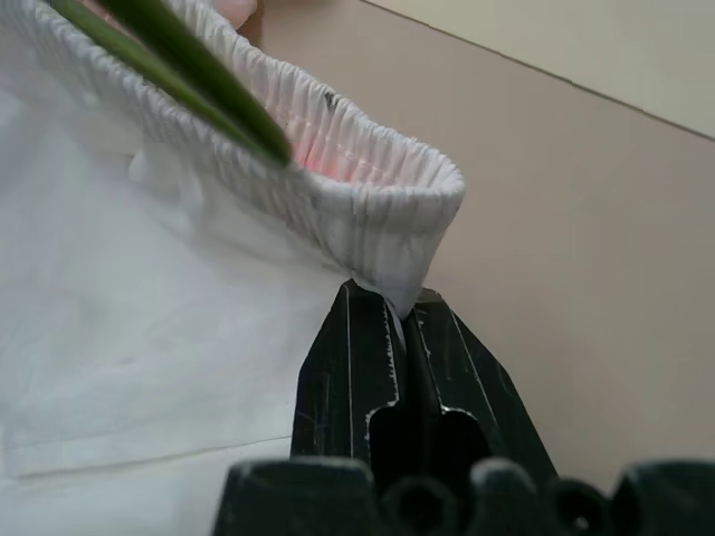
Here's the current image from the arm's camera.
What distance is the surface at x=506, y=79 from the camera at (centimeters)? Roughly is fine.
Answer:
22 centimeters
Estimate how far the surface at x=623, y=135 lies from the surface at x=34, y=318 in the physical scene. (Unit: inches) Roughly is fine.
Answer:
10 inches
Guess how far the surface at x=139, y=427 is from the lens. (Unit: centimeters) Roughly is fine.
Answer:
13 centimeters
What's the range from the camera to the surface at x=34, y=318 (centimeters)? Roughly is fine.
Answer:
15 centimeters
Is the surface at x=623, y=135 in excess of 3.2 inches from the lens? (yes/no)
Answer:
Yes
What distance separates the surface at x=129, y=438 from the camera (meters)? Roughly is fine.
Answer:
0.13 meters
